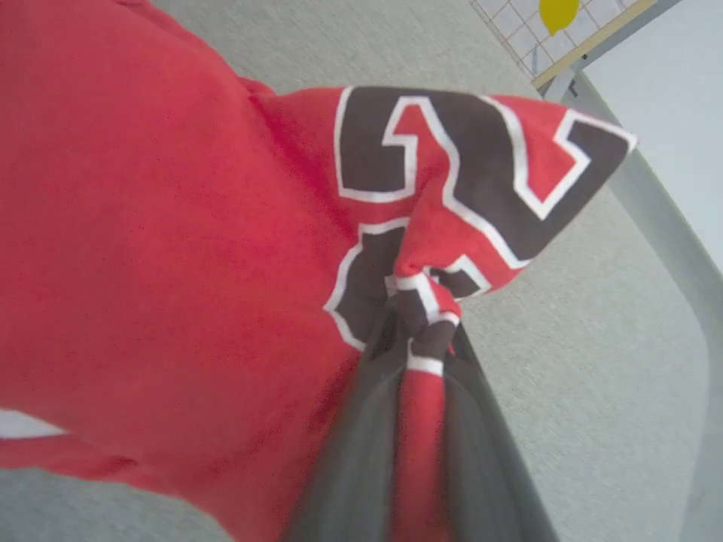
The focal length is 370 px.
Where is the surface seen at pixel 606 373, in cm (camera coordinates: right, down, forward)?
(18.7, 7.8, 26.5)

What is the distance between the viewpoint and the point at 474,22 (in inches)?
11.08

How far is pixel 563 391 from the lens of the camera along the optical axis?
24.1cm

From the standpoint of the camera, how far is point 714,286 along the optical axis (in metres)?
1.026

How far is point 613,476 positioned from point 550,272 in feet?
0.519

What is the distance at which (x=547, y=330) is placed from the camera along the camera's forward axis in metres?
0.244

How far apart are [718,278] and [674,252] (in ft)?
0.546

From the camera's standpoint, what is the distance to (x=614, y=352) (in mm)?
274

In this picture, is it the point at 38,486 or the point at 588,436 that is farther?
the point at 588,436

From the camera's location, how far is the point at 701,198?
868 mm

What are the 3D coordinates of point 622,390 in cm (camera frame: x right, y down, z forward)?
(20.5, 9.4, 27.1)

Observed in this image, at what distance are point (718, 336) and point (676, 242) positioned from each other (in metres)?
0.335

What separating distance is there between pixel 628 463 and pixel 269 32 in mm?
375

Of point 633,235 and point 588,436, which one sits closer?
point 588,436

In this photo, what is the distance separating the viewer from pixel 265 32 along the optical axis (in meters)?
0.195

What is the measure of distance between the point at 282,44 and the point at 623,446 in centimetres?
35.4

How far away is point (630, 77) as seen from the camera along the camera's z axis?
0.780 m

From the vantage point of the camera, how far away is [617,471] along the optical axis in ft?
0.836

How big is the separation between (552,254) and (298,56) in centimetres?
20.9

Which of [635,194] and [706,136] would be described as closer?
[706,136]

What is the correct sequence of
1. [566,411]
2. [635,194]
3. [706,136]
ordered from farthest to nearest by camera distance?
[635,194] → [706,136] → [566,411]

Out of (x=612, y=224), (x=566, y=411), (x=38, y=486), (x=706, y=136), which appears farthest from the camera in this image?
(x=706, y=136)

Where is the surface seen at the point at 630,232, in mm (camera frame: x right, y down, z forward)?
(253, -36, 324)
